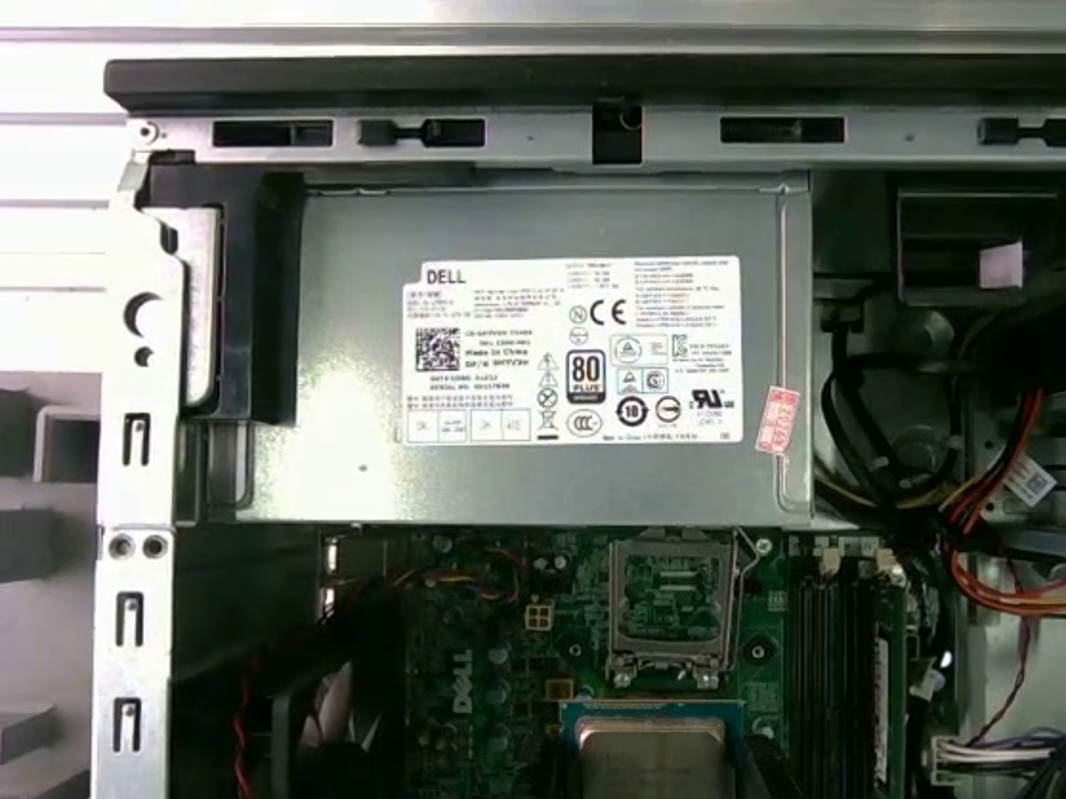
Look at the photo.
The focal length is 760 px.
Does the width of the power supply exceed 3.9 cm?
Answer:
Yes.
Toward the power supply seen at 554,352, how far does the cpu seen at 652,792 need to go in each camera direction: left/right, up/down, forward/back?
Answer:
Left: 2.1 cm, then up: 9.0 cm, then forward: 2.4 cm.
